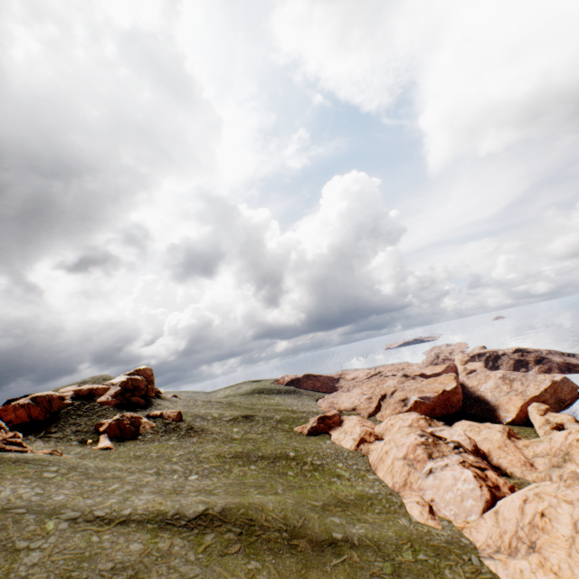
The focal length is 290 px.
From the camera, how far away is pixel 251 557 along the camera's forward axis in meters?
19.1

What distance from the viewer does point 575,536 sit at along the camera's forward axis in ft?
67.1

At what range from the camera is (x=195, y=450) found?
136 feet

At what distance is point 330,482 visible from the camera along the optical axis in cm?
3478

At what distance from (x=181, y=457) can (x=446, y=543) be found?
103ft

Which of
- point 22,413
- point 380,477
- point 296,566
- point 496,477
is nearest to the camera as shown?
point 296,566

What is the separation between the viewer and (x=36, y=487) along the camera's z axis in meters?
22.7

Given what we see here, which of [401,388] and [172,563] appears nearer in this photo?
[172,563]

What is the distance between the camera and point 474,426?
55062 millimetres

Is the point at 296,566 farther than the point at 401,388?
No

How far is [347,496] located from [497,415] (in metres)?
60.0

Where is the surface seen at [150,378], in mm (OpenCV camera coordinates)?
(-32799, 21047, 68375)

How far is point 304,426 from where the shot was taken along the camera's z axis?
58250 mm

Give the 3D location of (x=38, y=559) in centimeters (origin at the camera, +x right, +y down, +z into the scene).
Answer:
(-1366, 1469, 1575)

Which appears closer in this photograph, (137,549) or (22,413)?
(137,549)

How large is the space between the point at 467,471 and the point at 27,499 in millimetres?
37987

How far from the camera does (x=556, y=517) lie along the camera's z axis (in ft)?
72.2

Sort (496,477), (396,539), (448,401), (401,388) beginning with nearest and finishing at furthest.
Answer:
(396,539), (496,477), (448,401), (401,388)

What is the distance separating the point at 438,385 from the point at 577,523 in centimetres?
5976

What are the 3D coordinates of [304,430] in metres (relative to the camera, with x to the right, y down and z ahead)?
(2.95, 27.79, 57.19)

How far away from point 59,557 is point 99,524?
3360 millimetres

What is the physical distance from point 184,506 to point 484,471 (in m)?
31.0

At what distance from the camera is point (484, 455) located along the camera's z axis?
44.5 m
